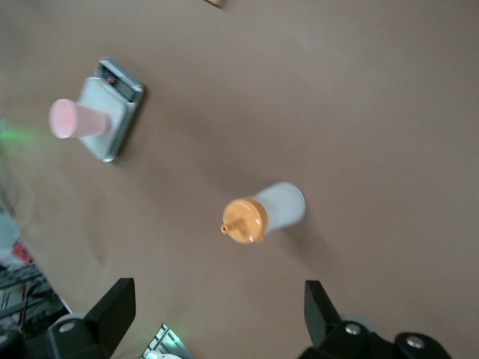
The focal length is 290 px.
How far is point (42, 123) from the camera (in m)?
0.818
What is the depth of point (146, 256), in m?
0.658
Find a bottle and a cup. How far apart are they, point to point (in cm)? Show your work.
Bottle: pixel (266, 213), depth ≈ 35.9 cm
Cup: pixel (74, 118), depth ≈ 55.3 cm
Offset in the image plane ≈ 38.8 cm
Depth offset = 55.3 − 35.9 = 19.4 cm
Total distance = √(offset in the image plane² + depth offset²) = √(38.8² + 19.4²) = 43.4 cm
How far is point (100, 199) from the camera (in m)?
0.718
